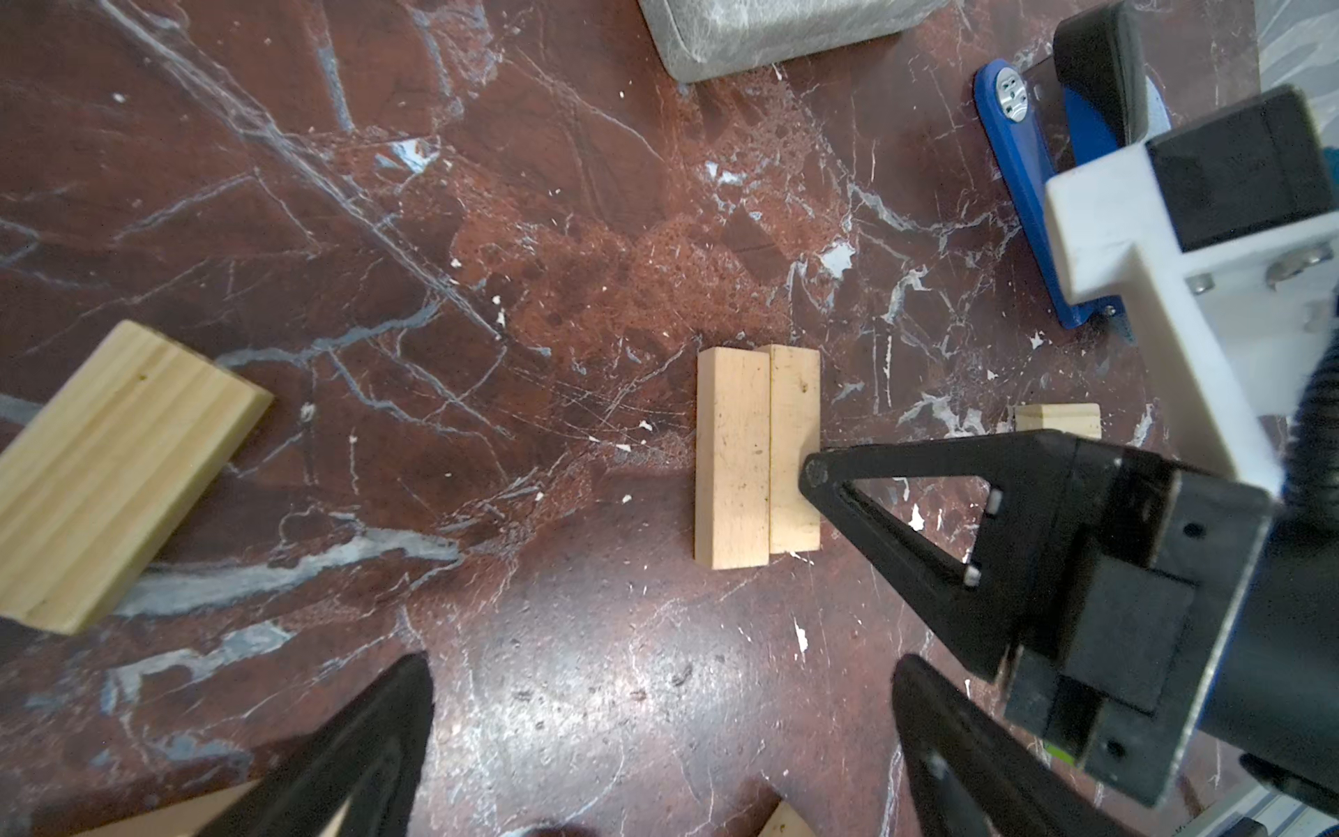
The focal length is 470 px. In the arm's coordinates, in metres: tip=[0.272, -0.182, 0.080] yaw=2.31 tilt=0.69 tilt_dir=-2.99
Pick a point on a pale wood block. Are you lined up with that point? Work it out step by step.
Pale wood block: pixel (732, 388)
Where the gripper would land, going straight down: (571, 596)
Gap right in the image ≈ 0.054 m
Gap up in the image ≈ 0.068 m
Image right, in the arm's axes = (cos(yaw), sin(yaw)) = (cos(2.31), sin(2.31)) = (-0.674, 0.739)
Image up, in the arm's axes = (-sin(yaw), cos(yaw)) = (-0.739, -0.674)
Move = gap right · image right + gap up · image up = 0.054 · (-0.674, 0.739) + 0.068 · (-0.739, -0.674) = (-0.087, -0.006) m
New position = tip + move = (0.272, -0.182) + (-0.087, -0.006) = (0.185, -0.188) m
Length of the move = √((-0.087)² + (-0.006)²) = 0.087 m
Lined up (within 0.02 m)? 0.087 ≥ 0.02, so no
